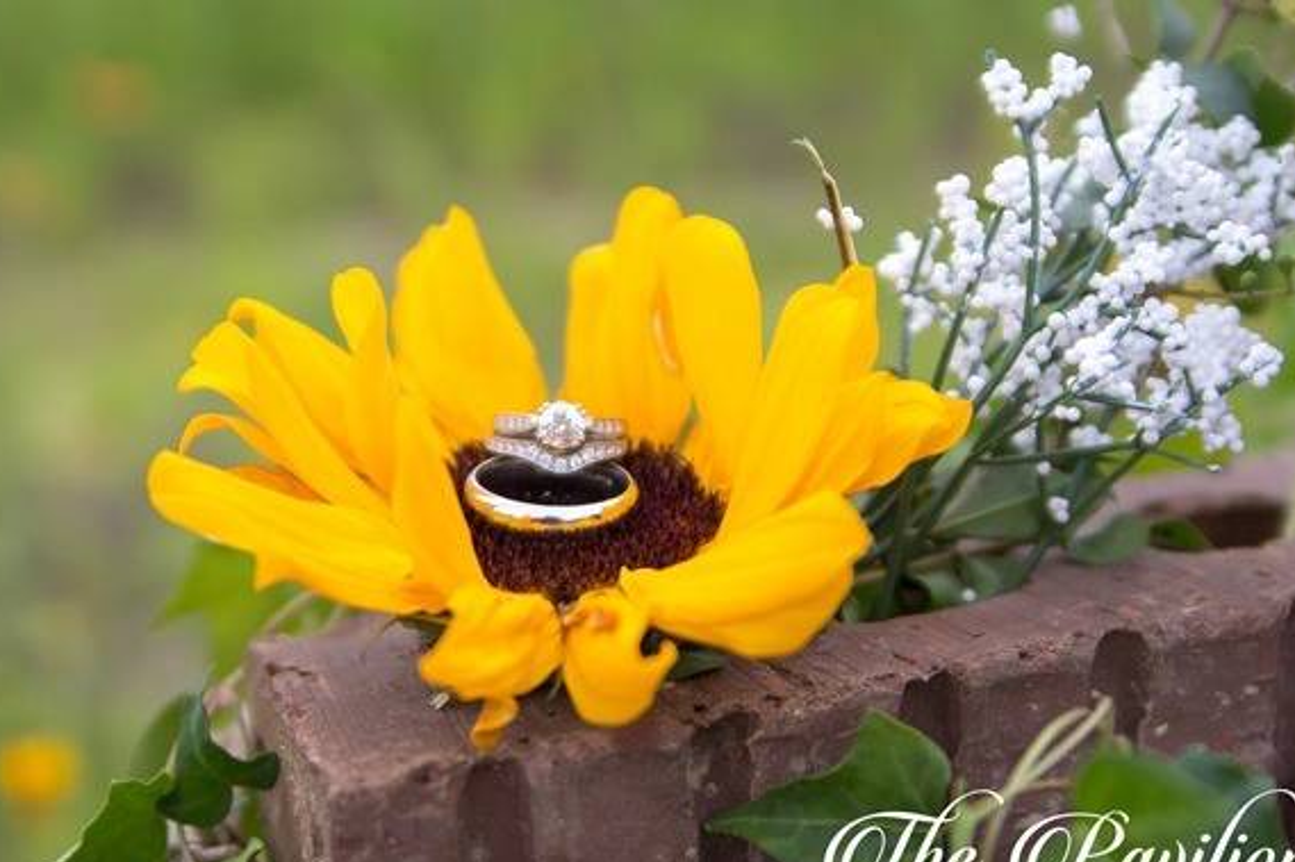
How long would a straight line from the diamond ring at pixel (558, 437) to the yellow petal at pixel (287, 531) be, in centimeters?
roughly 4.2 cm

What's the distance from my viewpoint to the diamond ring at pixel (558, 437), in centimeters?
roughly 38.3 cm

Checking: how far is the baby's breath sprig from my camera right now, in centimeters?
roughly 38.8 cm

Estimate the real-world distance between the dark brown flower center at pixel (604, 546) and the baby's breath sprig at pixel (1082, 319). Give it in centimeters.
roughly 6.9 cm

